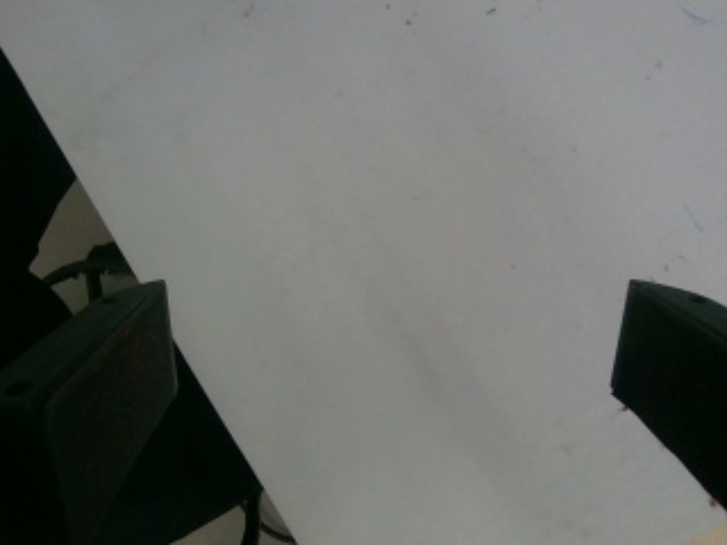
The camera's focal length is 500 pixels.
Input: How far does the camera sit from the spot at 328,62? Reply in plain English.
Output: From where the picture was taken, the spot at 328,62 is about 25.0 centimeters away.
Input: I'd like the distance from the camera to the spot at 273,482. Reply in plain English.
Output: The range from the camera to the spot at 273,482 is 24.4 centimeters.
Input: Tell me if the spot at 135,207 is beyond 17 centimeters from the camera. Yes or no?
Output: Yes
Input: If I'm looking through this camera, how far away is the spot at 598,484? Reply in plain English.
Output: The distance from the camera to the spot at 598,484 comes out to 23.9 centimeters.
Input: Give me the depth of the spot at 278,409. Reply in plain English.
Output: The z-distance from the camera to the spot at 278,409 is 24.5 centimeters.
Input: Report the depth value at the spot at 228,107. Reply in plain English.
Output: The camera sees the spot at 228,107 at a depth of 25.1 centimeters.
